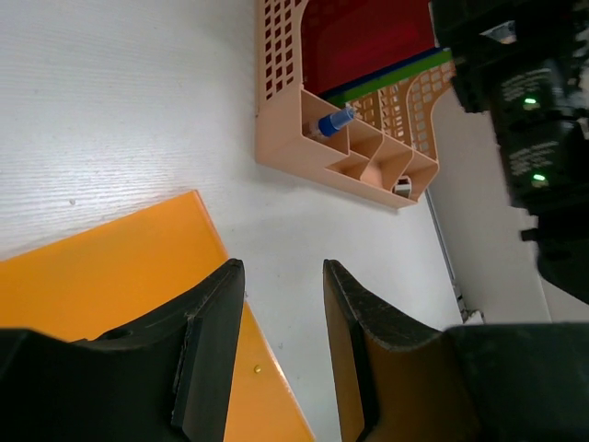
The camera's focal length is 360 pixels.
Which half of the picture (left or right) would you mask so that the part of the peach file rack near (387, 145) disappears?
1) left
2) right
2)
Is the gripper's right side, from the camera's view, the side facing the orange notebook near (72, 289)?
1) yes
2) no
2)
